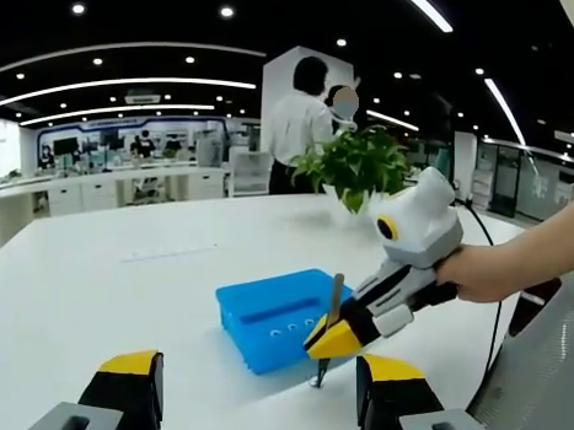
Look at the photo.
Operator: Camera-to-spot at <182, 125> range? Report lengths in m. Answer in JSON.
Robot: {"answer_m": 4.710}
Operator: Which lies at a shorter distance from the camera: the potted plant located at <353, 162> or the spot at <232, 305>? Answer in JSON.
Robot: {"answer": "spot at <232, 305>"}
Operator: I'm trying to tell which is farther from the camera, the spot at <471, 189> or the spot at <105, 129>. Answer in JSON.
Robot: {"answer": "spot at <471, 189>"}
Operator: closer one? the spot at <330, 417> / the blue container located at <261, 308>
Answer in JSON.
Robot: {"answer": "spot at <330, 417>"}
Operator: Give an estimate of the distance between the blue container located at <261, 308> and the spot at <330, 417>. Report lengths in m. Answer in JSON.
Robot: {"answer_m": 0.189}
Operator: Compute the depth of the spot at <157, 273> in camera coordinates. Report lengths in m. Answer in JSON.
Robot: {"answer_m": 0.442}
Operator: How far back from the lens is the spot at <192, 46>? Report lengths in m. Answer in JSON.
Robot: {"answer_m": 3.066}
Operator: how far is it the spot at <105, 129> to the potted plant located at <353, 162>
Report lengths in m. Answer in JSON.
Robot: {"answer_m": 5.372}
